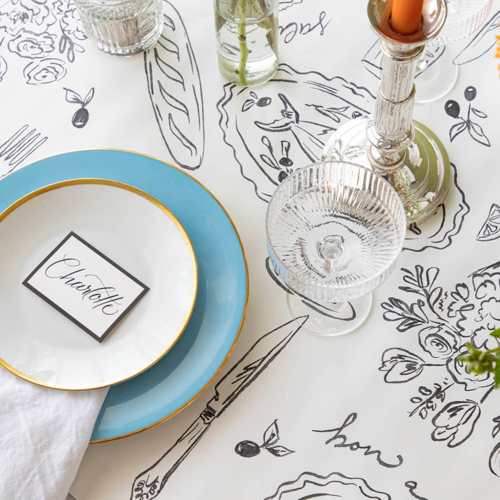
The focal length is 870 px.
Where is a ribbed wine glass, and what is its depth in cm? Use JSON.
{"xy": [333, 239], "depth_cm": 77.2}
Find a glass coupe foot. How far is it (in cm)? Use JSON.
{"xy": [334, 319], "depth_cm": 76.9}
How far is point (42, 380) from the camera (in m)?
0.719
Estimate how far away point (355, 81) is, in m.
0.838
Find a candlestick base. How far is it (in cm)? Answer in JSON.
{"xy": [406, 177], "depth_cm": 78.5}
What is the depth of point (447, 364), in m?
0.750
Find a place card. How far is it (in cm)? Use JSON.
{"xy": [85, 286], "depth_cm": 74.6}
